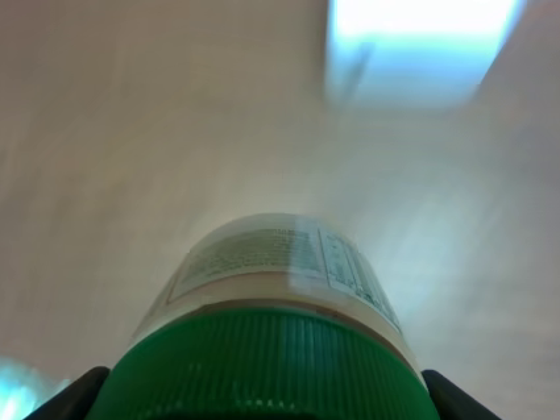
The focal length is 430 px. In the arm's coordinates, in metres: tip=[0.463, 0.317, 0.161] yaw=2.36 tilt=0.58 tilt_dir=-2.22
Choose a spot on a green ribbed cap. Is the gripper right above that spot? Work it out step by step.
Green ribbed cap: pixel (257, 389)
Spot straight below the gripper: (269, 392)
Gap right in the image ~ 0.002 m
Gap up in the image ~ 0.008 m
Image right, in the arm's axes = (cos(yaw), sin(yaw)) = (cos(2.36), sin(2.36)) = (-0.710, 0.704)
Image up, in the arm's axes = (-sin(yaw), cos(yaw)) = (-0.704, -0.710)
Move = gap right * image right + gap up * image up = 0.002 * (-0.710, 0.704) + 0.008 * (-0.704, -0.710) = (-0.007, -0.004) m
Goal = tip + move = (0.463, 0.317) + (-0.007, -0.004) = (0.456, 0.313) m
Distance to move = sqrt((-0.007)**2 + (-0.004)**2) = 0.008 m
Lined up (within 0.02 m)? 0.008 < 0.02, so yes
